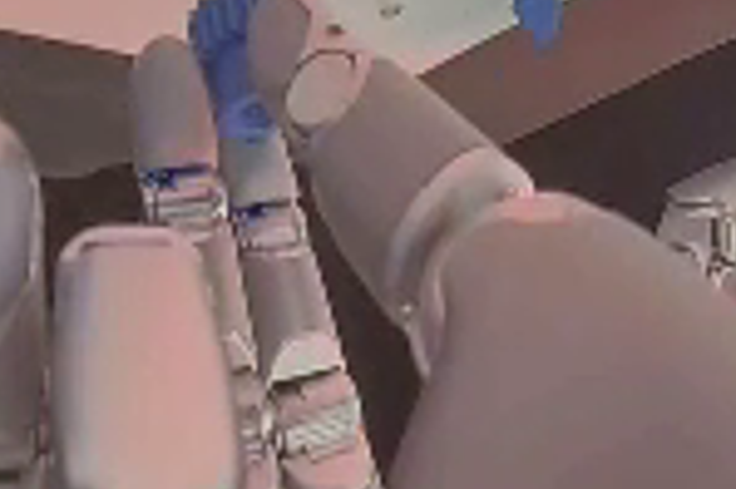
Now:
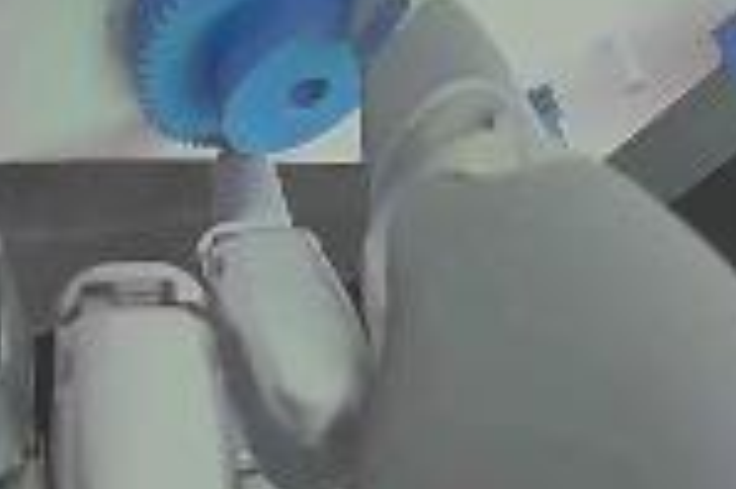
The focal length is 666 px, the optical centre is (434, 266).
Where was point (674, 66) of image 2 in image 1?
[449, 4]
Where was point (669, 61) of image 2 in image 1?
out of view
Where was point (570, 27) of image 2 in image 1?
out of view
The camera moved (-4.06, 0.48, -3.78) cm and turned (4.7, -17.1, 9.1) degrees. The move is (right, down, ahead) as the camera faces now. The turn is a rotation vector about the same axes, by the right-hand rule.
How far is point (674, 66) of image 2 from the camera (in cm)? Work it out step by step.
Same point in image 1: (449, 4)
Lens distortion: too large to triangulate
Depth by eye ≈ 31.5 cm
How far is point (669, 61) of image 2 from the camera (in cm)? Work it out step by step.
Same point in image 1: out of view, so can't triangulate
Depth by eye ≈ 30.2 cm
